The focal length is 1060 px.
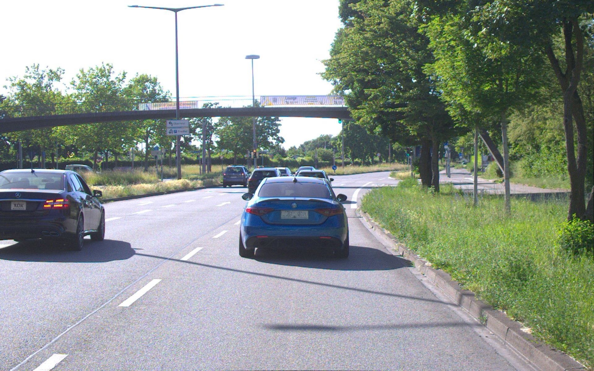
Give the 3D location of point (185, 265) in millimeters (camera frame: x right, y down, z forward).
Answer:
(-1741, 1310, 16778)

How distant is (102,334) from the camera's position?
9911mm

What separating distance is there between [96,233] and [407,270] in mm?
6899

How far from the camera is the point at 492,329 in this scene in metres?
10.4

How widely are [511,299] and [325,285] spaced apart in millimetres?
4031

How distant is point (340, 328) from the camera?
10450 mm

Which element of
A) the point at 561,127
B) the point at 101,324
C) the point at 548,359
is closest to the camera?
the point at 548,359

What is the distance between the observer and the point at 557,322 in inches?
335

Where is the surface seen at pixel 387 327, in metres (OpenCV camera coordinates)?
(0.93, 1.45, 10.63)

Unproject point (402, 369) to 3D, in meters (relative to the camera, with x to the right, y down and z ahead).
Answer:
(0.84, 1.46, 8.29)

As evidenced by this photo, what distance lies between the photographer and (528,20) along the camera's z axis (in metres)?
12.5

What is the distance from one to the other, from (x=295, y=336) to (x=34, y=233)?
8759 mm

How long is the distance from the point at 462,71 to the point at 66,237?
11.8m

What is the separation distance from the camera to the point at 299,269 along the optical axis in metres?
16.5

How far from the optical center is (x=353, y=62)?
149ft

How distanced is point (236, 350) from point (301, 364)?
75 centimetres

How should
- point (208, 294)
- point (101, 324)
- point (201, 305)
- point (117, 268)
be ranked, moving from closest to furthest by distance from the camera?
point (101, 324), point (201, 305), point (208, 294), point (117, 268)

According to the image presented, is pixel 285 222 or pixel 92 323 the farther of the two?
pixel 285 222

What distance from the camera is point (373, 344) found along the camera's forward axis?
9.48 meters

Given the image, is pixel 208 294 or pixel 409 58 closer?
pixel 208 294

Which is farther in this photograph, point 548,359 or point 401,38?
point 401,38

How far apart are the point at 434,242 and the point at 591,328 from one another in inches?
400

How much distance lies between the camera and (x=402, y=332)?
10154 mm
